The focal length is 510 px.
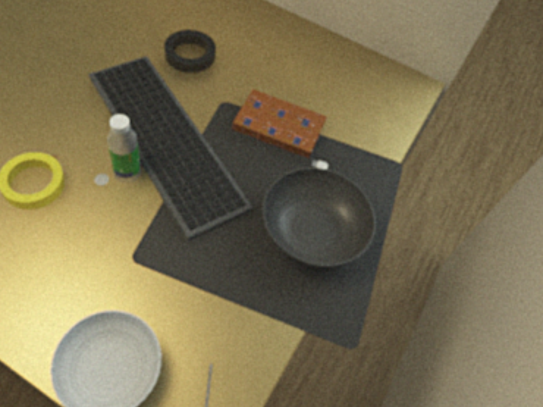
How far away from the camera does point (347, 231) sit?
907mm

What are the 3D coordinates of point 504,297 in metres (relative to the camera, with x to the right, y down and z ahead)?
(0.409, 0.164, 0.926)

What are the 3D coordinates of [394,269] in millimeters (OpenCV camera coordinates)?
(380, 204, 1619)

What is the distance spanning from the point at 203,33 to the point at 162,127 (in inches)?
11.08

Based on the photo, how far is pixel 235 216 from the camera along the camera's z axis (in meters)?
0.890

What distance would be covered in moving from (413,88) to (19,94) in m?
0.830

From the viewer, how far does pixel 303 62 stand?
3.761ft

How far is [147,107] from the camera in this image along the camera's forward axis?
0.992 metres

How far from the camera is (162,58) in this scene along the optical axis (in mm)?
1094

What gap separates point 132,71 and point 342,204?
0.509 metres

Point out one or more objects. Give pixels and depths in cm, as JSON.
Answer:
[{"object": "keyboard", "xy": [172, 149], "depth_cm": 94.6}, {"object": "box", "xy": [279, 124], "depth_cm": 100.6}]

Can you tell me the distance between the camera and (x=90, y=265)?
32.05 inches

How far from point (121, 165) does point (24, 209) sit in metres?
0.179

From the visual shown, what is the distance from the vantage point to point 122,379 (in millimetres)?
725

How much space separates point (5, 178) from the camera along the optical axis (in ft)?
2.789
